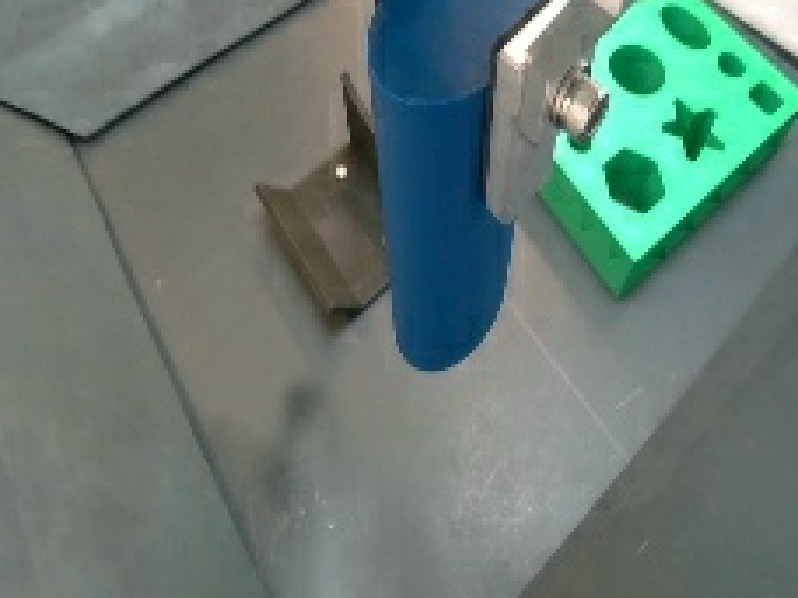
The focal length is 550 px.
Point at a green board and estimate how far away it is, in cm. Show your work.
Location: (694, 106)
Edges: (562, 220), (742, 39)
Span in pixels = √((742 - 562)² + (220 - 39)²) = 255 px
Actual span ≈ 23.3 cm
Depth = focal length × actual span / span in pixels = 550 × 23.3 / 255 = 50.3 cm
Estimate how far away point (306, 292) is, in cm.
47.8
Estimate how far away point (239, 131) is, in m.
0.56
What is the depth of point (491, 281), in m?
0.17
